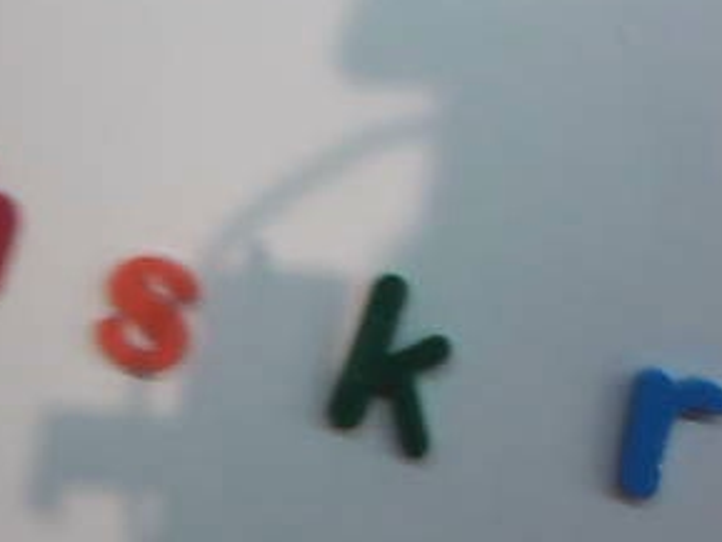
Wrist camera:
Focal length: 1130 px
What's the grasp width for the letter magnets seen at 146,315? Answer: around 1.7 cm
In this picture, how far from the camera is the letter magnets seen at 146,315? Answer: around 24.1 cm
